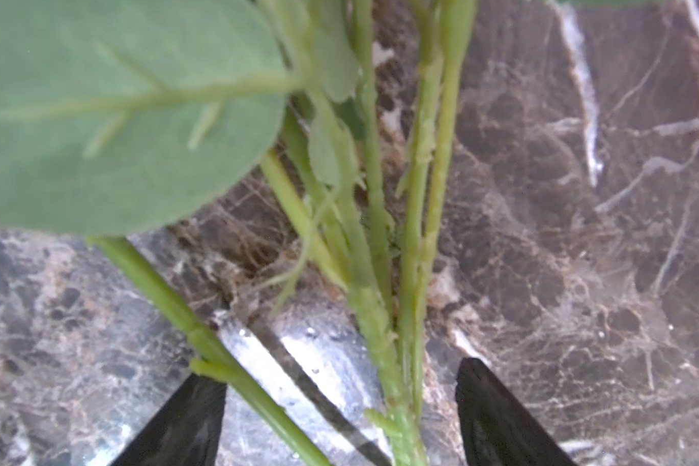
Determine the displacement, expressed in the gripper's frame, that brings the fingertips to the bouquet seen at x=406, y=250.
Right by 1.9 cm, up by 3.0 cm and forward by 1.5 cm
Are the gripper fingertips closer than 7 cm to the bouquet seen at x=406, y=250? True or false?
True
